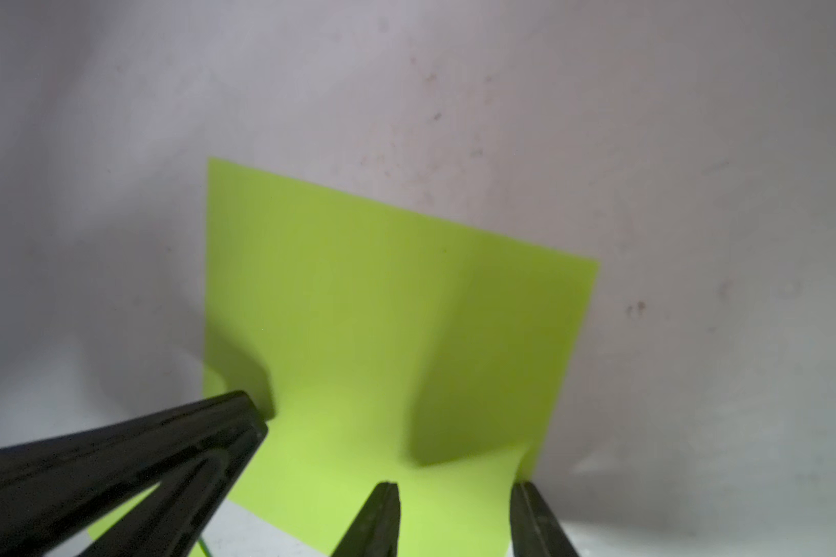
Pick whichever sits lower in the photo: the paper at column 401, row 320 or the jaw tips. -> the jaw tips
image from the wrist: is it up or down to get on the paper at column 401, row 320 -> up
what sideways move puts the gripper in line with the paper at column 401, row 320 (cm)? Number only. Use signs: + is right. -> -1.5
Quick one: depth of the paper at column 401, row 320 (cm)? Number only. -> 9.4
